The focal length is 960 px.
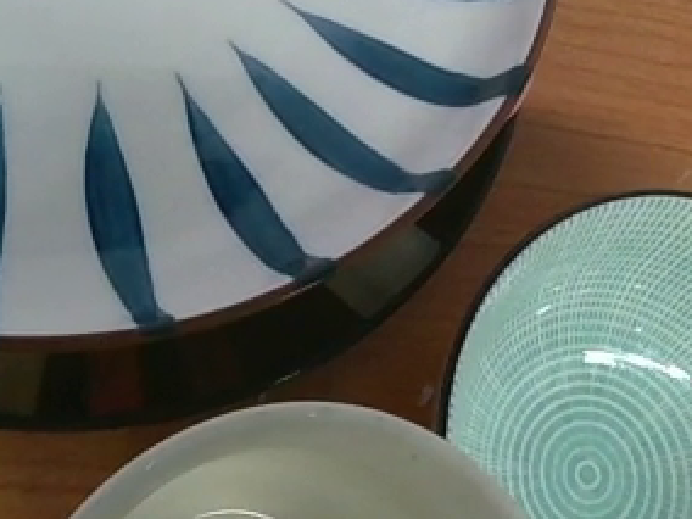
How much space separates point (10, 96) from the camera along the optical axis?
0.174 m

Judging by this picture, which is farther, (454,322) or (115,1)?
(454,322)

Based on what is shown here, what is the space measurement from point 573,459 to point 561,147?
88 millimetres

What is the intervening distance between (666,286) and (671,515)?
5.8cm

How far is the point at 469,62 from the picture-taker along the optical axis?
0.625 feet

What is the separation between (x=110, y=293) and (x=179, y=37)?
2.07 inches

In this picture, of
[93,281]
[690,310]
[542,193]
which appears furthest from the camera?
[542,193]

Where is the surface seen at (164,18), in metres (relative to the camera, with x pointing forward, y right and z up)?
(0.184, -0.035, 0.047)

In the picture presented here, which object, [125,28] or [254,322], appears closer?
[125,28]

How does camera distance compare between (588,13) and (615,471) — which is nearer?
(615,471)

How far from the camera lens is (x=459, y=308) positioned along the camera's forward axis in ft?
0.835

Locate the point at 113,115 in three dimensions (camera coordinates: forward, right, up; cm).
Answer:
(17.7, -4.3, 2.7)

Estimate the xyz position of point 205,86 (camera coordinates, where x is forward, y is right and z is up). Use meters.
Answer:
(0.182, -0.027, 0.033)

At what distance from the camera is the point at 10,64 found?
17.6 cm

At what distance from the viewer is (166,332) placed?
158mm

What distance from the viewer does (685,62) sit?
0.950ft

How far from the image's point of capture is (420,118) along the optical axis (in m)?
0.186

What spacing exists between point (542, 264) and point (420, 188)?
5.2 cm

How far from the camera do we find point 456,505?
0.502ft

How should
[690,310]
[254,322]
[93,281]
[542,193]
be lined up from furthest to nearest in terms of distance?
[542,193]
[690,310]
[254,322]
[93,281]

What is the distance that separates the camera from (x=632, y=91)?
0.927ft
